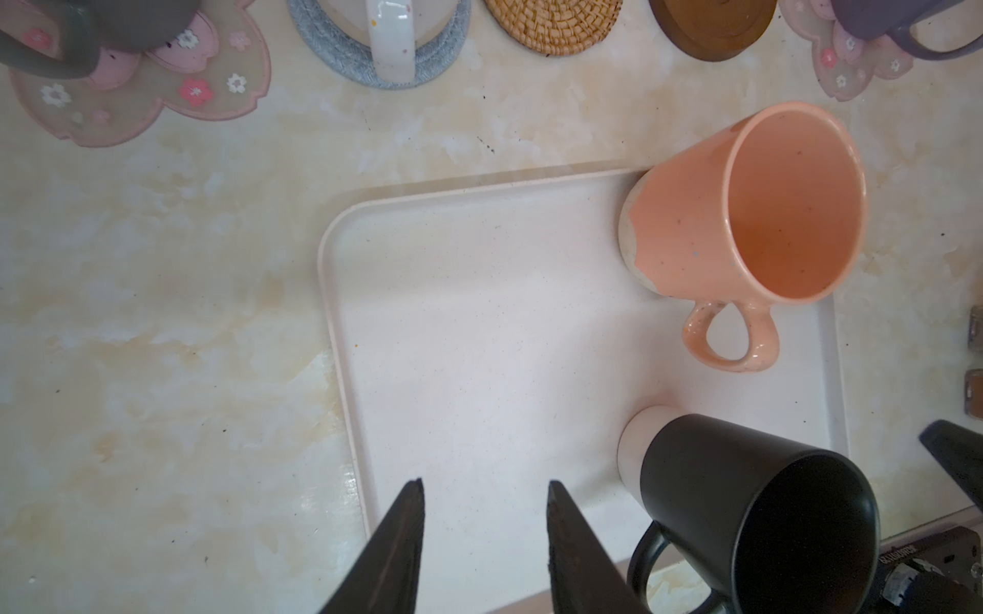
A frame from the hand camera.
the tray @ <503, 342> separation from fingertips - 137 mm.
gap fingertips the black cup @ <790, 546> - 209 mm.
the white mug @ <390, 26> distance to camera - 129 mm.
the white mug @ <390, 26> sideways correction - 36 mm to the left.
the white mug @ <390, 26> vertical alignment error from the gripper's centerline, hand camera - 116 mm up.
